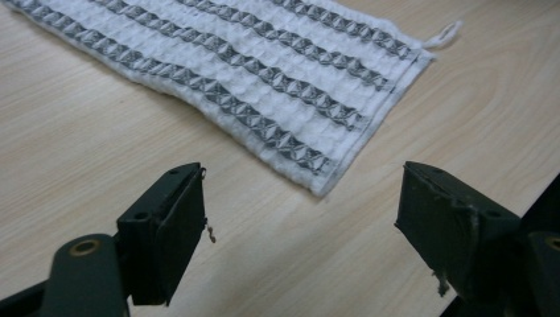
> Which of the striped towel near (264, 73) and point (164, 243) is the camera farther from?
Of the striped towel near (264, 73) and point (164, 243), the one farther from the camera is the striped towel near (264, 73).
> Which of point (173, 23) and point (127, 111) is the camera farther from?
Of point (173, 23) and point (127, 111), the one farther from the camera is point (173, 23).
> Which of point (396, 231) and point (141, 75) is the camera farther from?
Of point (396, 231) and point (141, 75), the one farther from the camera is point (141, 75).
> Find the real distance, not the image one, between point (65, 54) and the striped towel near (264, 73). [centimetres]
Taking depth into account, point (65, 54) and the striped towel near (264, 73) are 13.4 cm apart.
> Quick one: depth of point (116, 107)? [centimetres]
The distance from the camera to point (116, 107) comes out to 16.5 cm.
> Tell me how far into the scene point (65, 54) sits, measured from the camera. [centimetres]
Seen from the camera, point (65, 54) lies at a depth of 18.7 cm.
